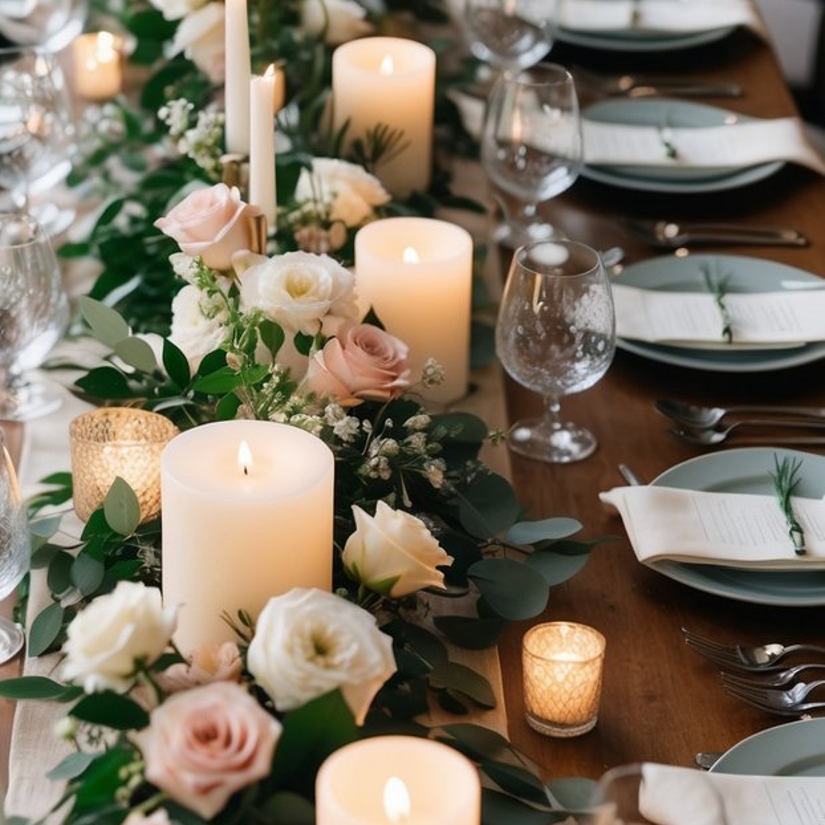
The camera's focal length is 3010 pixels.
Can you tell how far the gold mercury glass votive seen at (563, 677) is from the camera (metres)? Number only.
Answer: 1.753
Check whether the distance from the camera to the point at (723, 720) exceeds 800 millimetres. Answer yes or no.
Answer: yes
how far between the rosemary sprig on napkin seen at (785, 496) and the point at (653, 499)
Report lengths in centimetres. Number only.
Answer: 8.6
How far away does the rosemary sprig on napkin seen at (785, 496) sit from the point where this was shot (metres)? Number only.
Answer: 1.955
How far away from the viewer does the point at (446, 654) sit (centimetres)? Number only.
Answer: 176.8
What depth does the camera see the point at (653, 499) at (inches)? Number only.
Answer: 77.0
